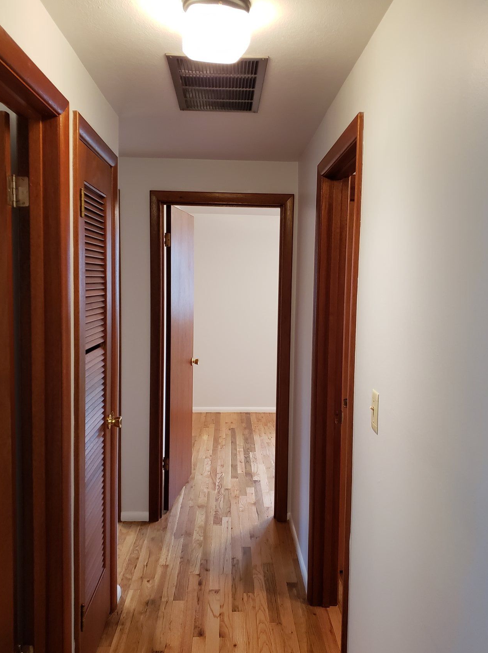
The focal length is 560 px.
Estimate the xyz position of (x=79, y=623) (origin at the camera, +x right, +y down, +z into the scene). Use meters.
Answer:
(-0.57, 1.04, 1.93)

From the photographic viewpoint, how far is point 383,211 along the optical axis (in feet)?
4.91

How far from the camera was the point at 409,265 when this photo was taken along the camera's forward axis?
4.18 ft

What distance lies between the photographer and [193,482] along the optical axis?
13.7 ft

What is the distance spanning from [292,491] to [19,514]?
2040 mm

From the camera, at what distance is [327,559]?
2.55m

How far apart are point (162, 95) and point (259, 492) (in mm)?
2803

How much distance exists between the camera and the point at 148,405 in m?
3.47

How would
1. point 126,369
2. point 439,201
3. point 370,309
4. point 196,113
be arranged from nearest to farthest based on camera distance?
point 439,201 → point 370,309 → point 196,113 → point 126,369

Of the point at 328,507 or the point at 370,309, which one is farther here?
the point at 328,507

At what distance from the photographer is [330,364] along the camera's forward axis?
251 cm

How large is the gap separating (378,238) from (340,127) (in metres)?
0.73

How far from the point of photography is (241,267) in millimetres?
6356

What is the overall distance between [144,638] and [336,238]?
1.91 m

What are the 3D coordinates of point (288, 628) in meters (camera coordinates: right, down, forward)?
(0.20, 1.33, 2.39)

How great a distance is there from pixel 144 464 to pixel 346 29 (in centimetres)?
270

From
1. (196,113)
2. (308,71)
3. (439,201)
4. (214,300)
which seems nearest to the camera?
(439,201)

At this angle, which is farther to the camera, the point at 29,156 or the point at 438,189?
the point at 29,156

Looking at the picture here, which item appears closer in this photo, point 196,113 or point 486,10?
point 486,10

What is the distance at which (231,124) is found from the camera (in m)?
2.56

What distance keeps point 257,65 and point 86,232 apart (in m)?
0.83

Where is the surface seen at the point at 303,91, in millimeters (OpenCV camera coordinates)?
(227, -890, 2117)

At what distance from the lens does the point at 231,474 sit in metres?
4.37
